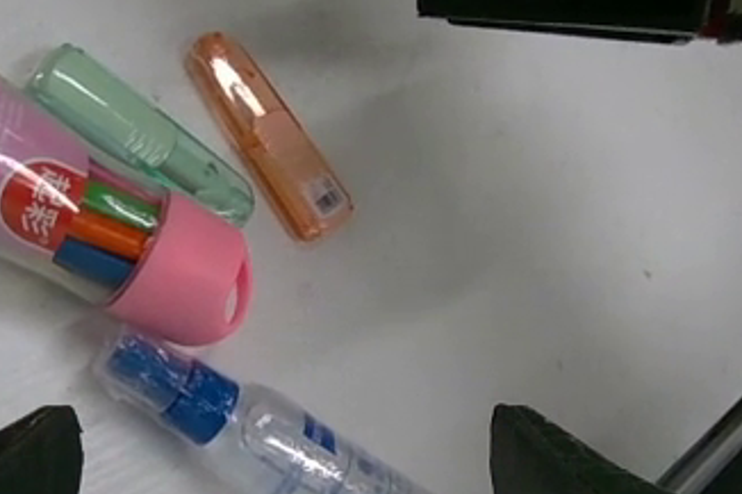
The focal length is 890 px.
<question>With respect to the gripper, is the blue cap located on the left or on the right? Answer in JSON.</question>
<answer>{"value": "left"}</answer>
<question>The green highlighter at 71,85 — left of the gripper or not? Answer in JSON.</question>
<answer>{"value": true}</answer>
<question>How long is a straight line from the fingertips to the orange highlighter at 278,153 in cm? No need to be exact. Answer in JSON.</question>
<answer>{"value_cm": 19}</answer>
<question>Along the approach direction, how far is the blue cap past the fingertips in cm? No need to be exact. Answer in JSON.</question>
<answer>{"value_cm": 7}</answer>
